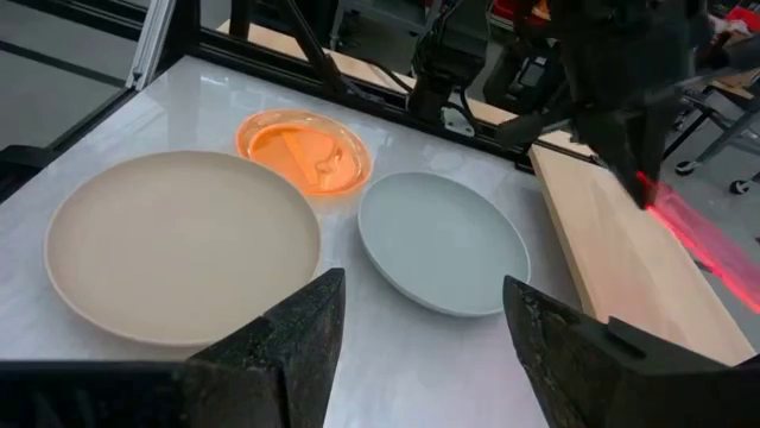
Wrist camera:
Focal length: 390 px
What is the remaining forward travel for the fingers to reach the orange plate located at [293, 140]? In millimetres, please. Around 371 mm forward.
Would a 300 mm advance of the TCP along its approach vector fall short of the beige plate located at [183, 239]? no
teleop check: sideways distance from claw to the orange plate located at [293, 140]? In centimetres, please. Should be 11.6 cm to the left.
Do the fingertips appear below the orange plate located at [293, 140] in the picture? Yes.
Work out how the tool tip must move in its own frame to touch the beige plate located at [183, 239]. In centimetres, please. Shift 17.5 cm to the left, 7.5 cm down and 19.6 cm forward.
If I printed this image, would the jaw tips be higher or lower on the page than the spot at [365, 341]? The jaw tips are higher in the image.
